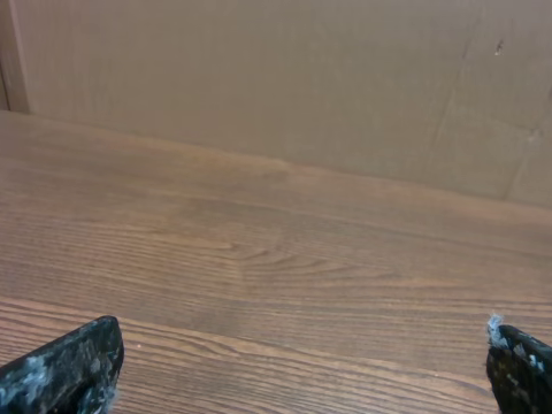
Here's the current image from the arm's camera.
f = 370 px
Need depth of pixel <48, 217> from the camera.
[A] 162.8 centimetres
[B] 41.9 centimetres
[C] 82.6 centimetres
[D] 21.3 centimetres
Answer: B
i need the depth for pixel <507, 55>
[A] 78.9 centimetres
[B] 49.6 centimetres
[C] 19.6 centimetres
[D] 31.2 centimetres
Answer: B
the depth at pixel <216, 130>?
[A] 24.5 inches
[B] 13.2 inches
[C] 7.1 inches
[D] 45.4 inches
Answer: A
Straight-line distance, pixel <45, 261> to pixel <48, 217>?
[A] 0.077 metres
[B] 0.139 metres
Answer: A
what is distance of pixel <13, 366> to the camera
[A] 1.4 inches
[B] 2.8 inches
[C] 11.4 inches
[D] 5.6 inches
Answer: B
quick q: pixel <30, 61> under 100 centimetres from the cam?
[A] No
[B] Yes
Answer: B
